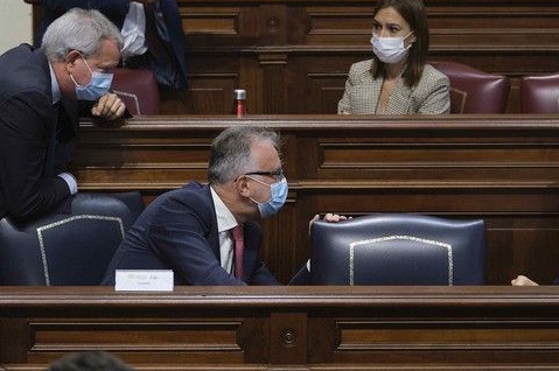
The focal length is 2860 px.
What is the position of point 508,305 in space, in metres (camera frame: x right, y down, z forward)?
(0.45, 0.24, 5.63)

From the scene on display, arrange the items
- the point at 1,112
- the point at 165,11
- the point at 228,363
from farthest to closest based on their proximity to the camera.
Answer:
the point at 165,11 > the point at 1,112 > the point at 228,363

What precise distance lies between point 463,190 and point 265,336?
2.13 metres

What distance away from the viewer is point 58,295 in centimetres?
562

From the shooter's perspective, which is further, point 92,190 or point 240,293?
point 92,190

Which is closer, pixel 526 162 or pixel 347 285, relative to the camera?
pixel 347 285

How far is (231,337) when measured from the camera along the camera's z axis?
5.66 metres

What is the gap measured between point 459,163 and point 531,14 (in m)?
2.46

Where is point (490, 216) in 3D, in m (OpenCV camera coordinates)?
(0.57, 0.08, 7.72)

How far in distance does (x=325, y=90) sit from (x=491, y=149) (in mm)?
2227

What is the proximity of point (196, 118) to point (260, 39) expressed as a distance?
89.5 inches

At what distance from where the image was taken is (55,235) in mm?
6521

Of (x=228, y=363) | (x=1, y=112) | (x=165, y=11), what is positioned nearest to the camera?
(x=228, y=363)

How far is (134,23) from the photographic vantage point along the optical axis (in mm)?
9254

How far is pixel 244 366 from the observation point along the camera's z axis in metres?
5.60

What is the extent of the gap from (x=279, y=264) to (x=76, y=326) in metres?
2.09

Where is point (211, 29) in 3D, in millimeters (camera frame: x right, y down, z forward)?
(-239, -550, 10105)

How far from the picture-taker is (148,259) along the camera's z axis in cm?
648

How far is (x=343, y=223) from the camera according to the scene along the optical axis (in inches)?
255

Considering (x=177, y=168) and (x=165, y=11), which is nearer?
(x=177, y=168)

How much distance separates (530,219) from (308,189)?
605mm

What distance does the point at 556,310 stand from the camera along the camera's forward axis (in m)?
5.67

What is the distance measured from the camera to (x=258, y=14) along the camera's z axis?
10003mm
